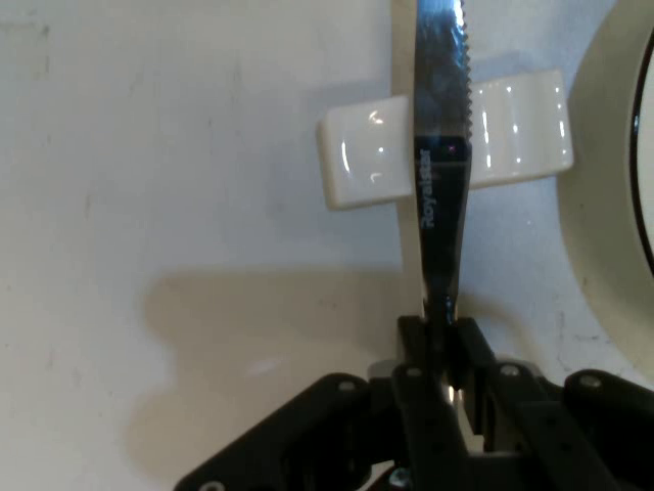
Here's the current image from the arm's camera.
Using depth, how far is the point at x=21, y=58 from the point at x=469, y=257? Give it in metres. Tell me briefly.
0.168 m or so.

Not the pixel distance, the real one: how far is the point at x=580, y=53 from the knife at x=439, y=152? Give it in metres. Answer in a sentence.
It's about 0.073 m.

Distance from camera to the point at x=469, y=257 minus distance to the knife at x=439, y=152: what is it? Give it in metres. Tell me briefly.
0.043 m farther.

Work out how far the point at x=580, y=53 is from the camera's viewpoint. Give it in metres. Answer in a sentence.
The depth is 0.202 m.

